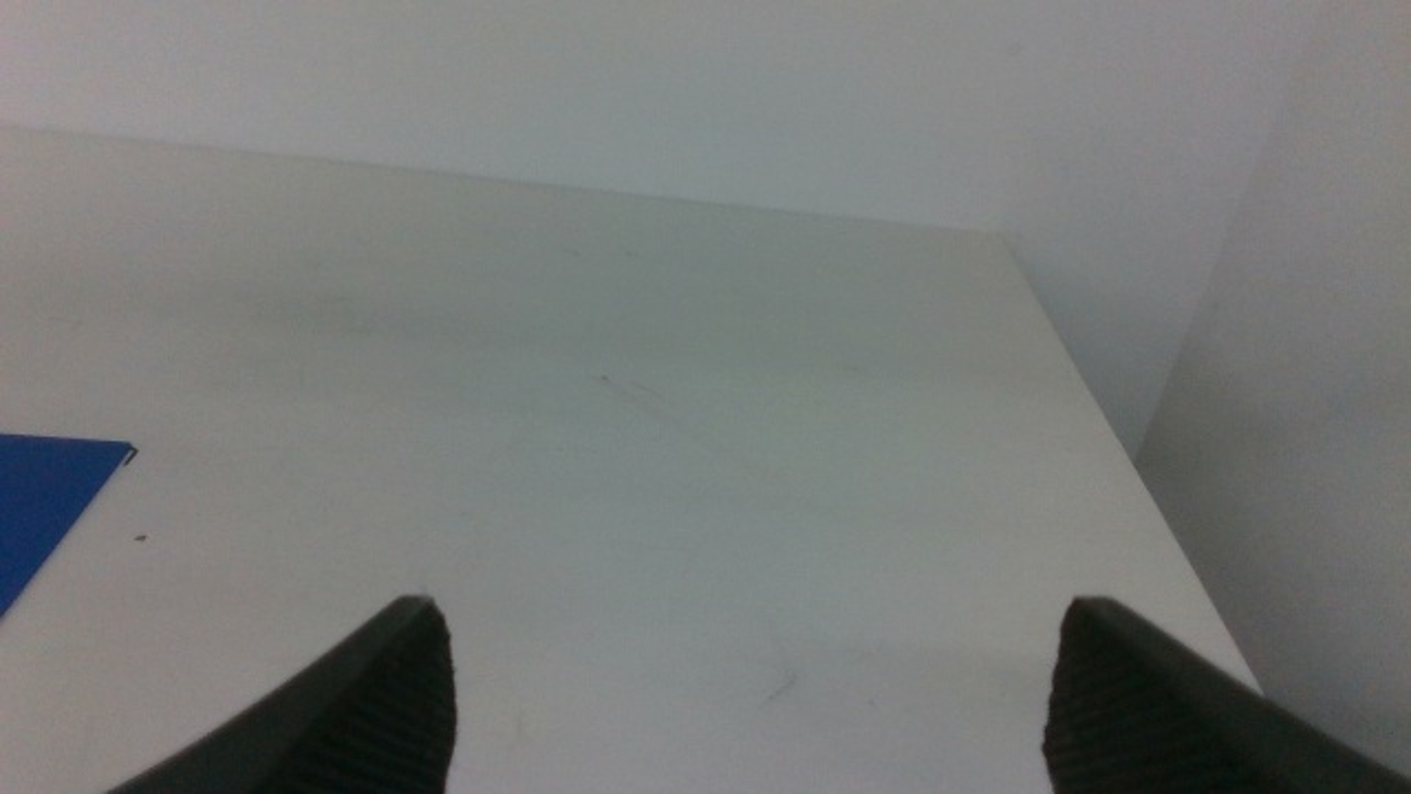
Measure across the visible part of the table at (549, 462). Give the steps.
Physical size ≈ 39.7 cm
Opposite edges: (131, 462), (1129, 462)
Size in pixels = 1129 − 131 = 998 px
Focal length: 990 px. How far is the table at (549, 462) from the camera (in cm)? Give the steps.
Depth = focal length × physical size ÷ size in pixels = 990 × 39.7 ÷ 998 = 39.4 cm
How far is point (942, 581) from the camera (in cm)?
35.0
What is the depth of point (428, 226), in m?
0.563
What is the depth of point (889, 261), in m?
0.590
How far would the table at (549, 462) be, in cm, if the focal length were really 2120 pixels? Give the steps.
Depth = focal length × physical size ÷ size in pixels = 2120 × 39.7 ÷ 998 = 84.3 cm
